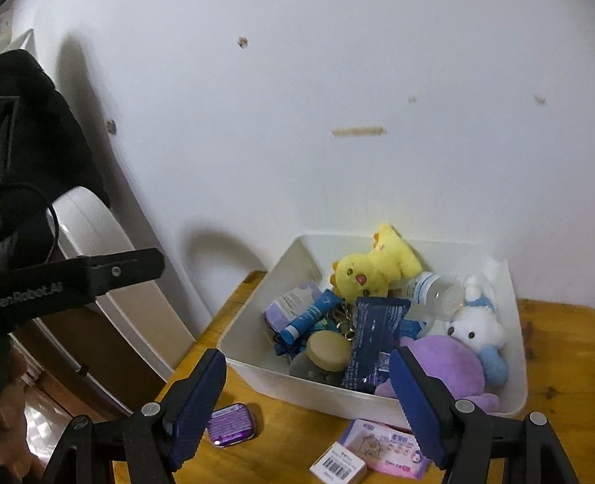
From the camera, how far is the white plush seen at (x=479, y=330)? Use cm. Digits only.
23

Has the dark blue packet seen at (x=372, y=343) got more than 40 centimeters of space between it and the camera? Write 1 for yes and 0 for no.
0

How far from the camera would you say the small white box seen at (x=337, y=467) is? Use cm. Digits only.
17

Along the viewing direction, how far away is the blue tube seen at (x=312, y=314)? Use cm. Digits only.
33

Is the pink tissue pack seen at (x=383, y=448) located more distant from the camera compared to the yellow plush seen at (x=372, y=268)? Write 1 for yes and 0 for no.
0

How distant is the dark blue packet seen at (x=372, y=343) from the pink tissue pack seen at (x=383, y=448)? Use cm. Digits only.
11

